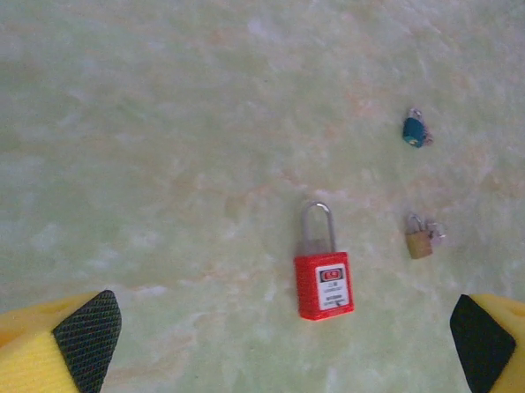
1. How much further along its pointing direction must the tool tip go to reach the level of the red plastic-bodied padlock at (322, 273), in mm? Number only.
120
2. Looking at this frame, should the TCP go left to align with the red plastic-bodied padlock at (322, 273)? Answer yes or no.
no
3. Along the approach vector, what's the offset from the TCP to the small brass padlock at (418, 240), in mm? Number only.
198
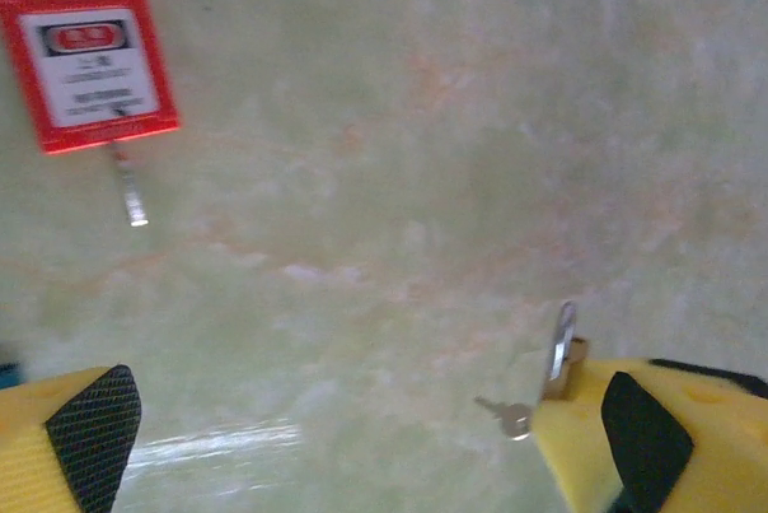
4. How much further along its pointing direction must the tool tip go to reach the level of the red tag, in mm? Number only.
74
5. Looking at this frame, should the TCP go left to align with the red tag? Answer yes or no.
yes
